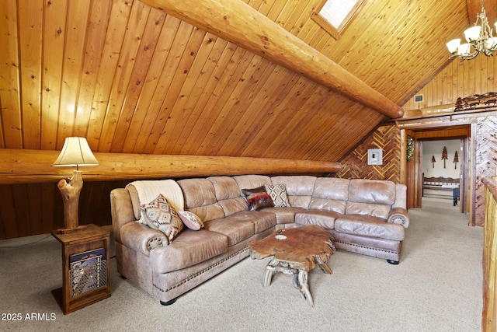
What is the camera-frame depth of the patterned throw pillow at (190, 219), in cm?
275.6
